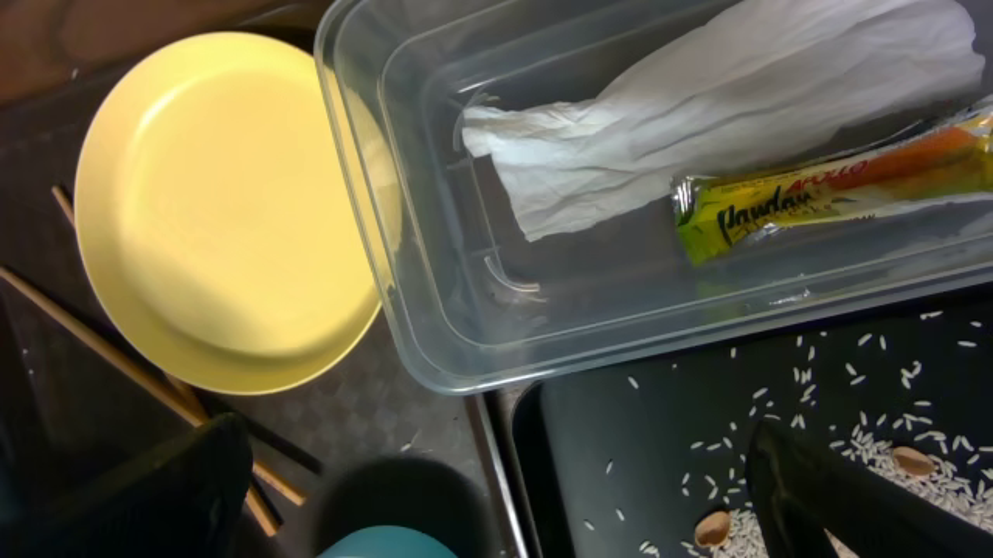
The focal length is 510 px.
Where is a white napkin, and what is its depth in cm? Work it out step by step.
Pixel: (795, 68)
Endpoints: (699, 29), (750, 168)
Size in pixels = sqrt((750 - 699)**2 + (168 - 29)**2) = 148 px
Physical size ~ 6.4 cm
Depth = focal length * physical size / size in pixels = 510 * 6.4 / 148 = 22.1 cm
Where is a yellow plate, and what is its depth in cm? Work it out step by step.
Pixel: (225, 261)
Endpoints: (166, 46), (262, 393)
Size in pixels = sqrt((262 - 166)**2 + (393 - 46)**2) = 360 px
Physical size ~ 18.6 cm
Depth = focal length * physical size / size in pixels = 510 * 18.6 / 360 = 26.4 cm
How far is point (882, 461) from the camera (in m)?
0.237
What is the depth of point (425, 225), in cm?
23.8
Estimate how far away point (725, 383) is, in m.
0.246
